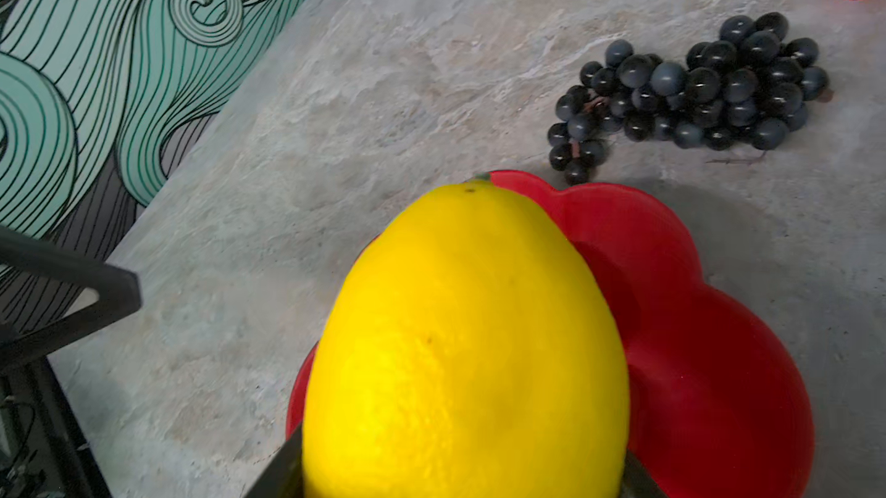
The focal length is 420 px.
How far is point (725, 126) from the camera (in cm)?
26.0
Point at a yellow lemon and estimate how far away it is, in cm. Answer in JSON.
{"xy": [464, 424], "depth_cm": 7.2}
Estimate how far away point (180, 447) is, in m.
0.337
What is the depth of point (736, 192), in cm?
25.9
